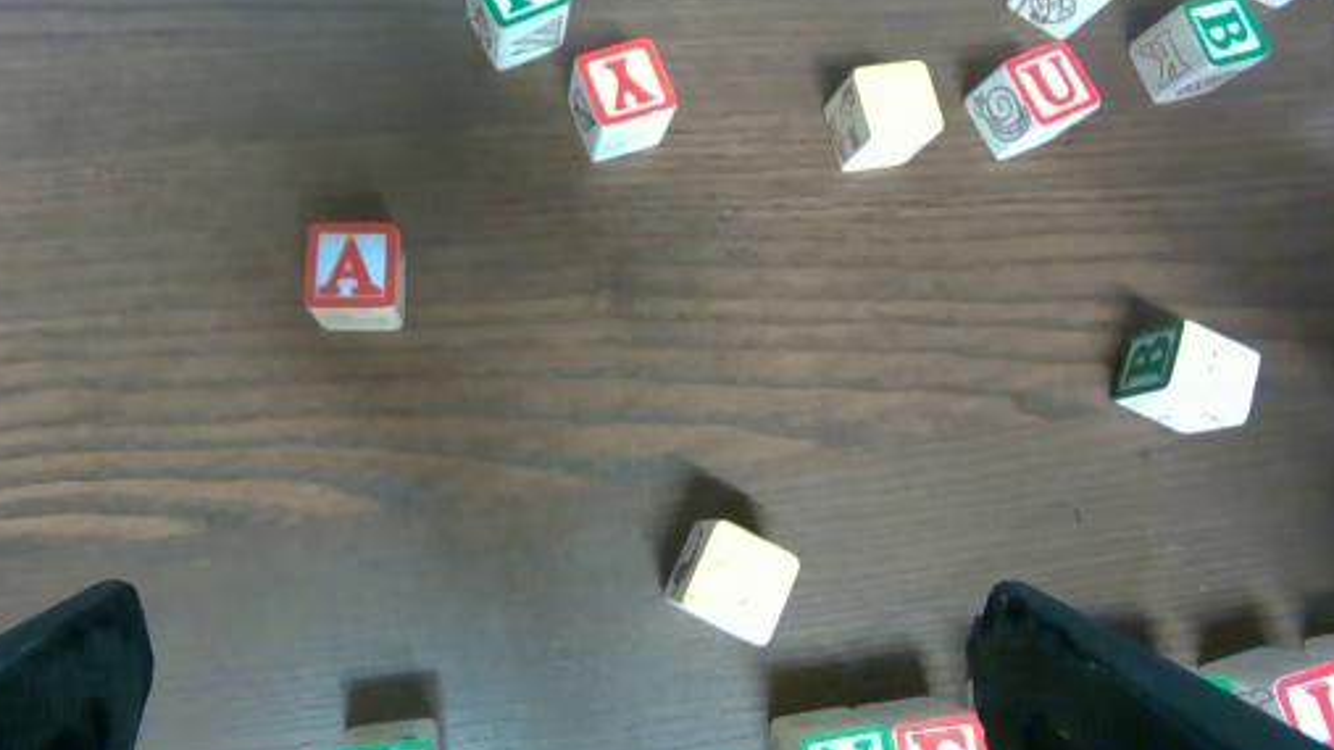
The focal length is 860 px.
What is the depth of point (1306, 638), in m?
0.314
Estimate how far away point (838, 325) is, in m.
0.328
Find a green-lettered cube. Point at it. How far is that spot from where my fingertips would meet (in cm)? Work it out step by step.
Where the fingertips would meet: at (544, 632), depth ≈ 9.5 cm
Green-lettered cube: at (1187, 372), depth ≈ 30.3 cm
Ahead = object depth - fingertip depth = 30.3 - 9.5 = 20.8 cm
Right of the fingertips ≈ 22.8 cm
Down from the fingertips ≈ -1.9 cm
Straight-line distance = √(ahead² + right² + down²) = √(20.8² + 22.8² + (-1.9)²) = 30.9 cm
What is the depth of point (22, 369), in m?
0.298
